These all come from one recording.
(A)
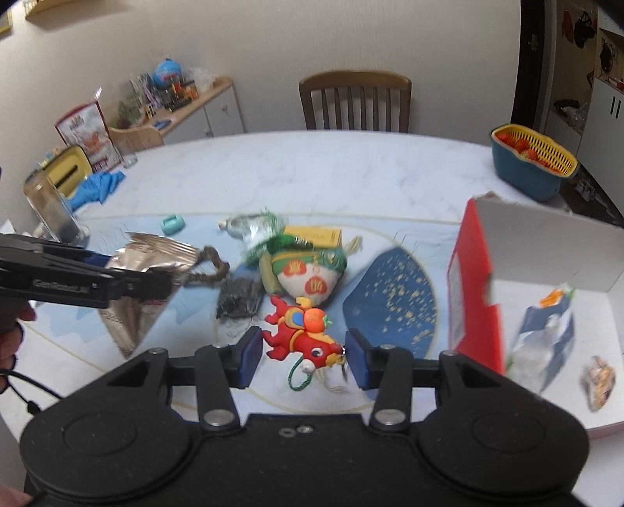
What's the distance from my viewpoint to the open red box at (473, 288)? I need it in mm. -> around 211 mm
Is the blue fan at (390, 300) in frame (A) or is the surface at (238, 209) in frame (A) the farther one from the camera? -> the surface at (238, 209) in frame (A)
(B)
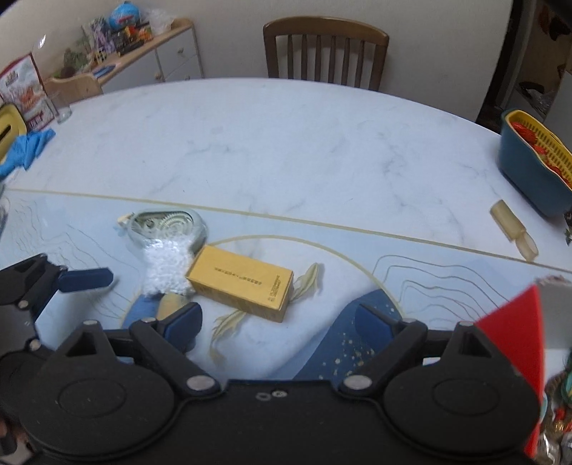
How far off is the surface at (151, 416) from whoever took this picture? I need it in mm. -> around 41 mm
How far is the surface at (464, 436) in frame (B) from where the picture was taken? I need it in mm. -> around 32 mm
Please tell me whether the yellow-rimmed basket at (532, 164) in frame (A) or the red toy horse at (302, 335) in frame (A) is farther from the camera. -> the yellow-rimmed basket
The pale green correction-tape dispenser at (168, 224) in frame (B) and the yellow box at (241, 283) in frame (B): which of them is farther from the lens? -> the pale green correction-tape dispenser
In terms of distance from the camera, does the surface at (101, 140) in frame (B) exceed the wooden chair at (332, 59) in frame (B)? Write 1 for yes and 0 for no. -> 0
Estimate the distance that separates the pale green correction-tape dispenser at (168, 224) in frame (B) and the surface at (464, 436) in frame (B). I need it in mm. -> around 249 mm
